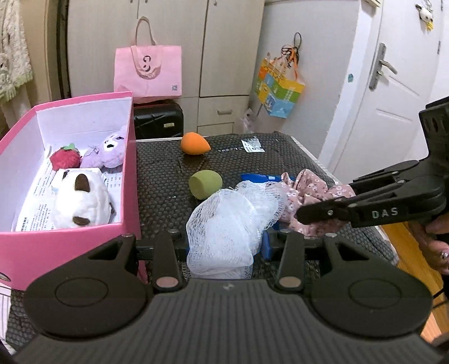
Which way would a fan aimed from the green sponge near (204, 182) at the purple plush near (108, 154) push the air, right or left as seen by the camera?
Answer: left
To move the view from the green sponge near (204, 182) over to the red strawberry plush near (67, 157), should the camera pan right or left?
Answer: left
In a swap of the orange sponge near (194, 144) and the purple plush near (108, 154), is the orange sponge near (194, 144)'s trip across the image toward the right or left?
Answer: left
